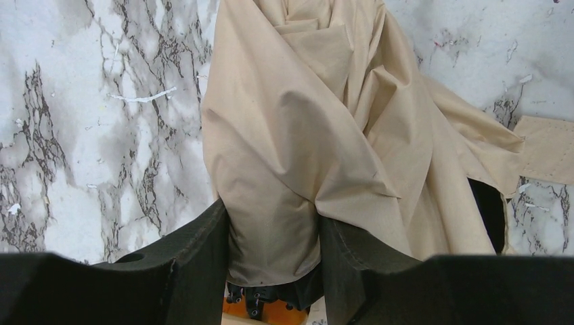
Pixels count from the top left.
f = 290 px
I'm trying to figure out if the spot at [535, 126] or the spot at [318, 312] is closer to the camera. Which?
spot at [535, 126]
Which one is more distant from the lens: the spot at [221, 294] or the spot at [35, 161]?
spot at [35, 161]
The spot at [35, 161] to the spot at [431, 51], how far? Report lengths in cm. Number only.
24.0
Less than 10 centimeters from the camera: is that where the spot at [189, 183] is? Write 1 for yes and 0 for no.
0
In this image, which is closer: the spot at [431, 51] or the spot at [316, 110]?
spot at [316, 110]
